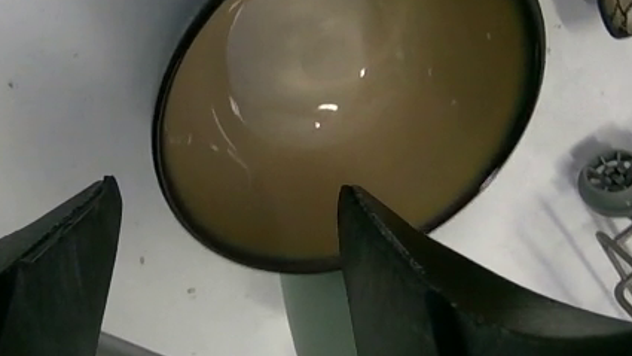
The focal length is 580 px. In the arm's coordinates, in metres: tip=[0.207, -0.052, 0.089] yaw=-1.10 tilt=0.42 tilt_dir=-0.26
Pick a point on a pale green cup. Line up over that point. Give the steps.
Pale green cup: pixel (317, 306)
Spot straight below the gripper: (172, 53)
Offset right in the picture ≈ 0.040 m
Offset up in the picture ≈ -0.083 m
Picture right, in the arm's axes = (cos(yaw), sin(yaw)) = (cos(-1.10), sin(-1.10)) = (0.454, -0.891)
Picture up, in the arm's axes = (-sin(yaw), cos(yaw)) = (0.891, 0.454)
Move = offset right · picture right + offset up · picture up = 0.040 · (0.454, -0.891) + (-0.083) · (0.891, 0.454) = (-0.056, -0.073) m
Goal = tip + move = (0.207, -0.052) + (-0.056, -0.073) = (0.151, -0.125) m
Length of the move = √((-0.056)² + (-0.073)²) = 0.092 m
Lined up before the move (within 0.02 m)? 0.092 ≥ 0.02, so no
